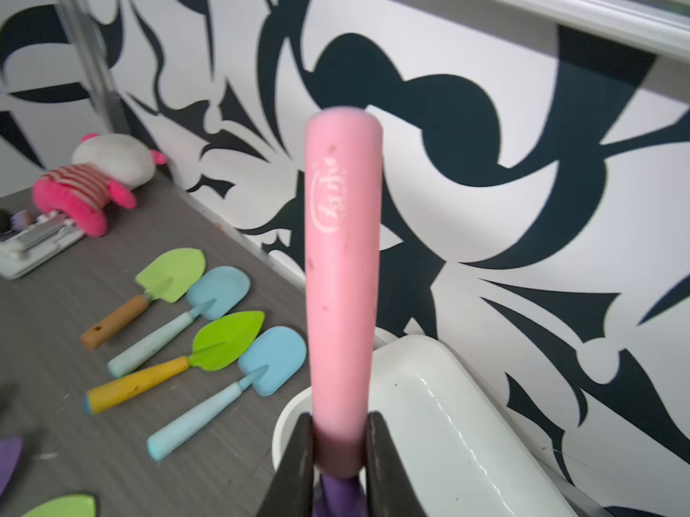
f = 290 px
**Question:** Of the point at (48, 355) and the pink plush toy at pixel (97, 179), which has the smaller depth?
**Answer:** the point at (48, 355)

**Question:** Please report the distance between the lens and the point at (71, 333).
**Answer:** 38.1 centimetres

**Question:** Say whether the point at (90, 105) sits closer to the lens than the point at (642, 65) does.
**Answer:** no

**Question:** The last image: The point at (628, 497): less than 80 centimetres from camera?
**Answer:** yes

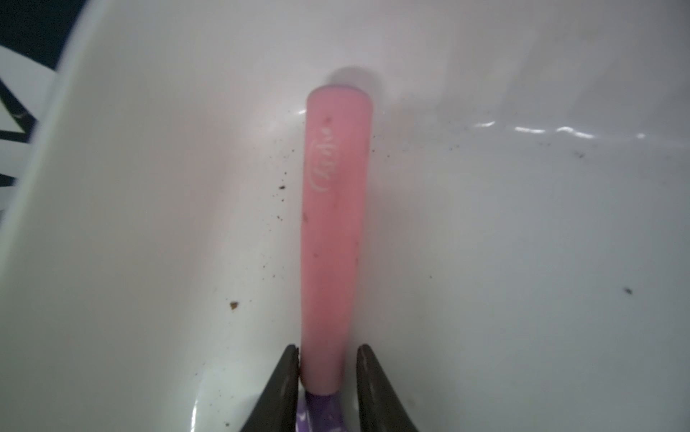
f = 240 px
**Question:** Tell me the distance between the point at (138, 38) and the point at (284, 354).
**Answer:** 9.8 centimetres

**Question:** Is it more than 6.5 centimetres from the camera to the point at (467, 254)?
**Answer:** yes

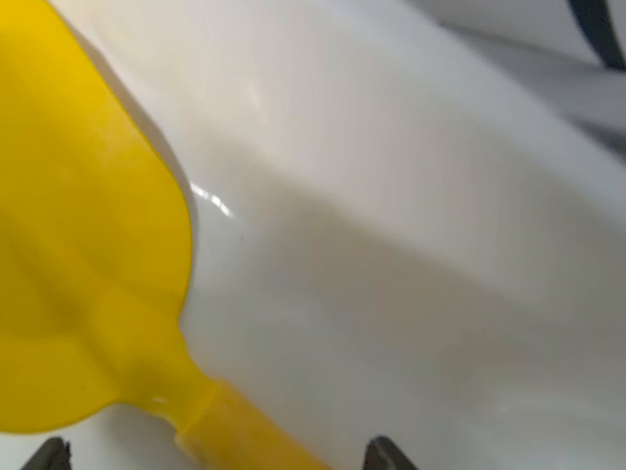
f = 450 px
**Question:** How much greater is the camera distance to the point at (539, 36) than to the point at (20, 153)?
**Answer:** 6.3 centimetres

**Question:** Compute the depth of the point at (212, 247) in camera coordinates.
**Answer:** 10.9 centimetres

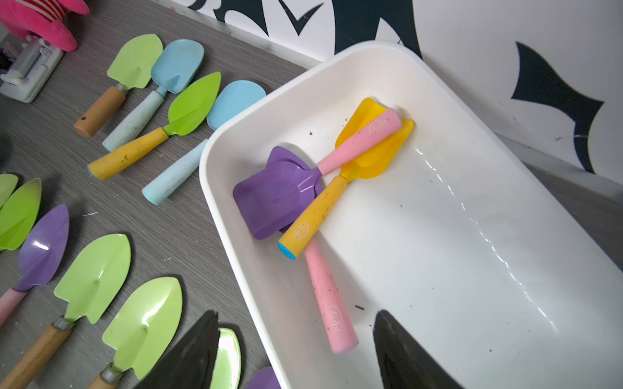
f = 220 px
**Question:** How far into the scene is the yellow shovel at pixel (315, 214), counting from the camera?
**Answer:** 22.7 centimetres

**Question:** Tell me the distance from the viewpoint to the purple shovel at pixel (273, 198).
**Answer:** 25.0 centimetres

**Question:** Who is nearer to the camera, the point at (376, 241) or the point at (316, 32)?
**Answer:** the point at (376, 241)

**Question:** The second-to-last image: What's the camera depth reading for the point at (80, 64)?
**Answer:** 10.1 centimetres

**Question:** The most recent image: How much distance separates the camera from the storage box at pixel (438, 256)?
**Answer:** 23.2 centimetres

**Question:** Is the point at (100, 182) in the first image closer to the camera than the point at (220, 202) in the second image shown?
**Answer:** no

